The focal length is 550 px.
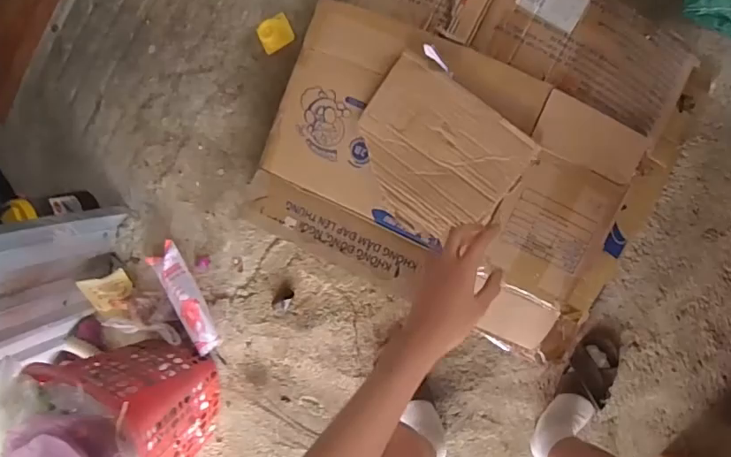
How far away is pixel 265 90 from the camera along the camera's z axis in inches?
39.56

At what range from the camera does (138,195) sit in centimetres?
109.4

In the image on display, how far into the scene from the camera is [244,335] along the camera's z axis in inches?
42.83

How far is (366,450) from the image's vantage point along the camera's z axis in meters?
0.412

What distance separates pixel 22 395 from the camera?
2.545ft

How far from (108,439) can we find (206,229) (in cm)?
49.4

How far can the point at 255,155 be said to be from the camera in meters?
1.037

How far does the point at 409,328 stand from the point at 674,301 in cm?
64.0

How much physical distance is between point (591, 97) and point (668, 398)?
0.580m

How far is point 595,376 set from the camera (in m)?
0.875

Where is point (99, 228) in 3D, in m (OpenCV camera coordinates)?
(-0.548, -0.010, 1.028)

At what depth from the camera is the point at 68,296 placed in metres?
1.068

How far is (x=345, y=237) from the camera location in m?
0.893

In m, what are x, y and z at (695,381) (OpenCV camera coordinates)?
(0.625, 0.274, 0.860)

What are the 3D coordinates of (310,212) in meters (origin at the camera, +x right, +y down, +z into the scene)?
(-0.091, -0.027, 0.902)
